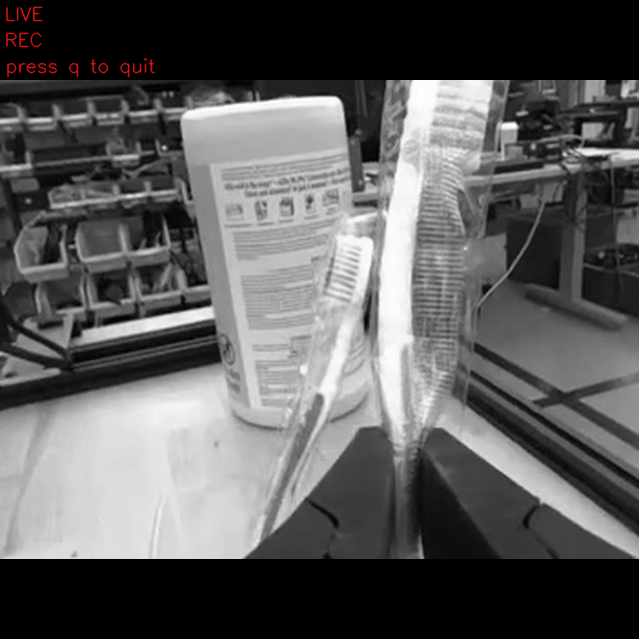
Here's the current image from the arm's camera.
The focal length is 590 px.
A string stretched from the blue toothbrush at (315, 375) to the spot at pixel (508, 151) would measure 261 centimeters.
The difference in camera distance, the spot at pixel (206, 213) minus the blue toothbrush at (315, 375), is 15 centimeters.
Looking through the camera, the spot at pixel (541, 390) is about 219 centimeters away.
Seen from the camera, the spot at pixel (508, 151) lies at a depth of 259 centimeters.
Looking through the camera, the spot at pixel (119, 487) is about 37 centimeters away.
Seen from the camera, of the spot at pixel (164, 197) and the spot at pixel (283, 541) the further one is the spot at pixel (164, 197).
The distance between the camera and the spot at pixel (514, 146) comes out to 268 centimeters.
